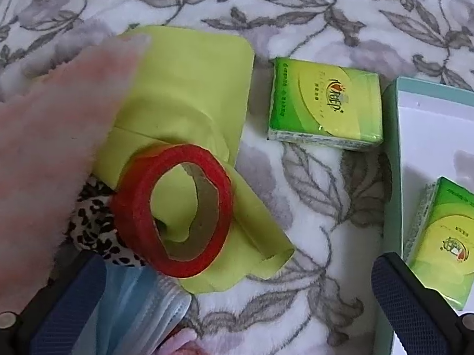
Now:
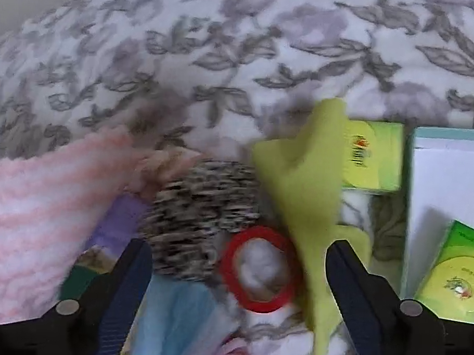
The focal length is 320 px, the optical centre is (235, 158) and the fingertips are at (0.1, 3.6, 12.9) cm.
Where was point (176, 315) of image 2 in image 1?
[109, 308]
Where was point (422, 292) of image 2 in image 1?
[418, 256]
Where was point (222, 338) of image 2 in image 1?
[166, 330]
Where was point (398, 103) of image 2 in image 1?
[364, 58]
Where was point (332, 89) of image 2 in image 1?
[292, 36]
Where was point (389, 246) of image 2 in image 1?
[366, 209]
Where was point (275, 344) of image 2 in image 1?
[237, 338]
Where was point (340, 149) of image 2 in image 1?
[313, 93]
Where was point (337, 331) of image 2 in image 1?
[313, 314]
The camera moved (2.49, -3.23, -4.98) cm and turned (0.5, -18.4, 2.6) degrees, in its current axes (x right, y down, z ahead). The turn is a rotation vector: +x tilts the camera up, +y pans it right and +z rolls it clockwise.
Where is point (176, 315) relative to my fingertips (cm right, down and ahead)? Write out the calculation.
In image 1: (109, 308)
Lens distortion: too large to triangulate
Estimated depth ≈ 18.7 cm
Right of the camera ≈ -3.8 cm
Down from the camera ≈ 10.2 cm
Offset = (right, down, depth) − fingertips = (-3.8, 10.2, 18.7) − (0.1, 3.6, 12.9) = (-3.9, 6.6, 5.8) cm
Between the fingers? no
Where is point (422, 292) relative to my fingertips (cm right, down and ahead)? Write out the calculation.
In image 1: (418, 256)
Lens distortion: large, but it has little effect on this depth
Without the rotation = (418, 256) rotated by (-0.5, 18.4, -2.6) degrees = (600, 276)
Parallax in x = 600 − 422 = 178 px
Pixels from centre = 600 − 235 = 365 px
Depth = (focal length × move right − pixels from centre × move ahead) / parallax = (320 × 2.49 − 365 × (-4.98)) / 178 = (796.8 − (-1817.7)) / 178 = 2614.5 / 178 = 14.7 cm
Right of the camera ≈ 10.5 cm
Down from the camera ≈ 7.6 cm
Offset = (right, down, depth) − fingertips = (10.5, 7.6, 14.7) − (0.1, 3.6, 12.9) = (10.4, 4.0, 1.8) cm
Between the fingers? no
